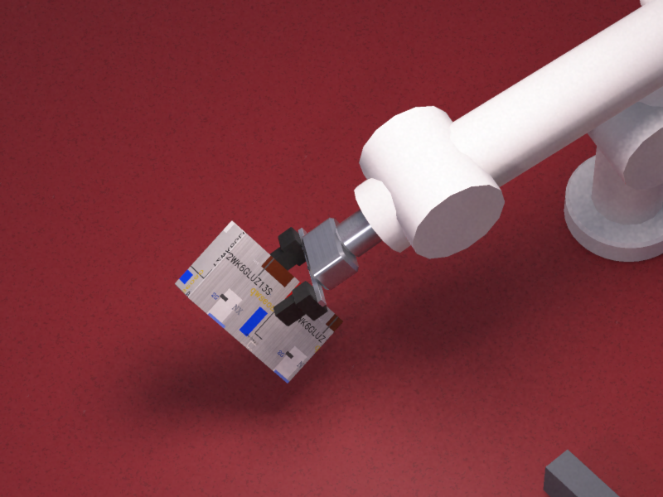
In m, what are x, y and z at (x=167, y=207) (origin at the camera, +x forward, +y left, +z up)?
(2.836, 0.193, 0.048)

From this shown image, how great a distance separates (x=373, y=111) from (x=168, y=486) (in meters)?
0.57

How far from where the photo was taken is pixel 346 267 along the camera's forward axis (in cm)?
252.9

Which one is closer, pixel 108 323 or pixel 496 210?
pixel 496 210

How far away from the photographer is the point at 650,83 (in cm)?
253.6

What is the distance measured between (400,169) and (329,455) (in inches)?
13.85

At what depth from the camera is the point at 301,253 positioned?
2595mm

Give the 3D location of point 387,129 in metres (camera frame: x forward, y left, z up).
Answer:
(2.504, -0.058, 0.124)

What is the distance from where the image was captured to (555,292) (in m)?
2.75

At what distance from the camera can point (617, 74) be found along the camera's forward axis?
2515mm

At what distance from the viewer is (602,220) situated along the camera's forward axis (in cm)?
276.7

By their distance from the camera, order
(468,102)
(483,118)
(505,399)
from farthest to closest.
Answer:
(468,102)
(505,399)
(483,118)

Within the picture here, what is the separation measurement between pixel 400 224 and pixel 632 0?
66.5 cm

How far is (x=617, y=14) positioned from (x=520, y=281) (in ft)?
1.40

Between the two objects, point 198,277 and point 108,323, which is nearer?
point 198,277

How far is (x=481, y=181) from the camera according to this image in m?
2.46

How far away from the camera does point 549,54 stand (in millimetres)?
2960
